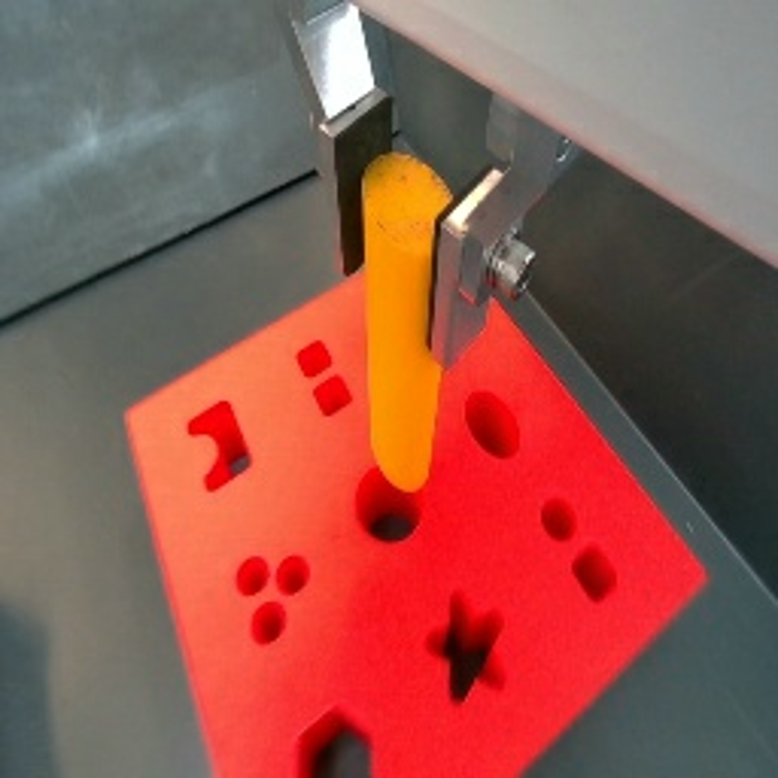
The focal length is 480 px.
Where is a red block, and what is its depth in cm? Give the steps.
Location: (460, 624)
Edge pixels: (190, 667), (595, 432)
Apparent size = √((595 − 190)² + (667 − 432)²) = 468 px
True size ≈ 22.7 cm
Distance from the camera = focal length × true size / apparent size = 480 × 22.7 / 468 = 23.3 cm
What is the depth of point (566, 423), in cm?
26.8
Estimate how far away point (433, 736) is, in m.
0.20
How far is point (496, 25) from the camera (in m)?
0.08
